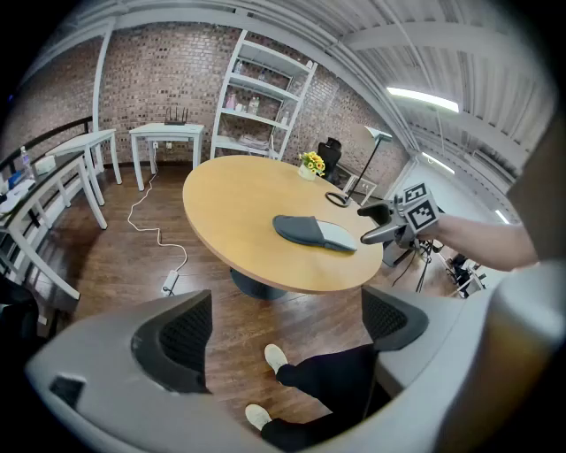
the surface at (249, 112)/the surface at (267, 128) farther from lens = surface at (267, 128)
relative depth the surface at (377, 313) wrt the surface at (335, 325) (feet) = -3
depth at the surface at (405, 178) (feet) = 16
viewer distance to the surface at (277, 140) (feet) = 8
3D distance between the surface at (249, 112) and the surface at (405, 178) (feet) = 24
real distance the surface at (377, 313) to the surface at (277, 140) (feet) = 9
